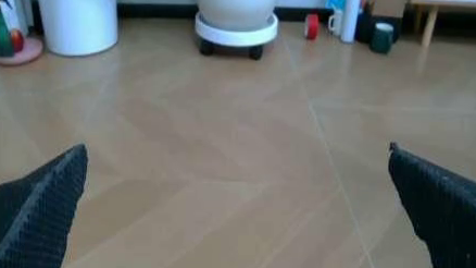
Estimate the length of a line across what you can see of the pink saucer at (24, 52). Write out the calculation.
Actual span ~ 20.0 cm
Opposite edges: (2, 66), (41, 42)
Span in the image = sqrt((41 - 2)**2 + (66 - 42)**2) = 46 px
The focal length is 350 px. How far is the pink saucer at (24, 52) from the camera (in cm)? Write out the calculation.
Depth = focal length * actual span / span in the image = 350 * 20.0 / 46 = 152.2 cm
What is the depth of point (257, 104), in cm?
131.7
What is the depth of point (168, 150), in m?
1.097
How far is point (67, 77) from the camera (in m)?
1.483
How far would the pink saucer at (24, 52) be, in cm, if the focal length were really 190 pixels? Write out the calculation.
Depth = focal length * actual span / span in the image = 190 * 20.0 / 46 = 82.6 cm
